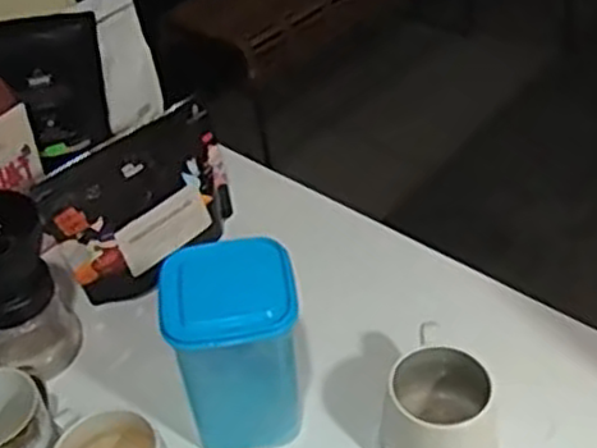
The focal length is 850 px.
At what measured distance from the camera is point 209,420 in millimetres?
689

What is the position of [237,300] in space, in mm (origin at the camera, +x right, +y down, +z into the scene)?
(-44, 55, 623)

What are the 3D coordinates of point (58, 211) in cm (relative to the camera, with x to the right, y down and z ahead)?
(-21.3, -1.1, 76.4)

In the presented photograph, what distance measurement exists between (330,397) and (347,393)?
0.048 ft

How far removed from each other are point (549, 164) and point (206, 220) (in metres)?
1.507

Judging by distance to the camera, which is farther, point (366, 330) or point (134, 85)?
point (134, 85)

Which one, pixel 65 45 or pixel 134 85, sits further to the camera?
pixel 134 85

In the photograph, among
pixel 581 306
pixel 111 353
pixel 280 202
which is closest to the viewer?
pixel 111 353

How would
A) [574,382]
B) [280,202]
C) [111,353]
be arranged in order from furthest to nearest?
[280,202] → [111,353] → [574,382]

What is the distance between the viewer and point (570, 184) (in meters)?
2.145

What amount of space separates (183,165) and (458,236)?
4.939ft

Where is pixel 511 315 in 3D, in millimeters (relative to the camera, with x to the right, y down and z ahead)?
(194, 83, 774)

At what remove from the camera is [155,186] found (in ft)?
2.688

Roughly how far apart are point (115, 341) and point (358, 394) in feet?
0.914

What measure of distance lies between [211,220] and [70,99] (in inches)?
7.97

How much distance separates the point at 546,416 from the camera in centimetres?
69.7

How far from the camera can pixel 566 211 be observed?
2.137 meters

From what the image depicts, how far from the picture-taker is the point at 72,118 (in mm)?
917

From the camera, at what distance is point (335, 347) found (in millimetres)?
762

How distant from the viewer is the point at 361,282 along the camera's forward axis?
0.807 metres

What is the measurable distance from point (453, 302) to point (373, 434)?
15.4 centimetres

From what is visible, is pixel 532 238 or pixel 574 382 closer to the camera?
pixel 574 382

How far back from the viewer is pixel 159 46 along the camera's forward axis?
2.365 m
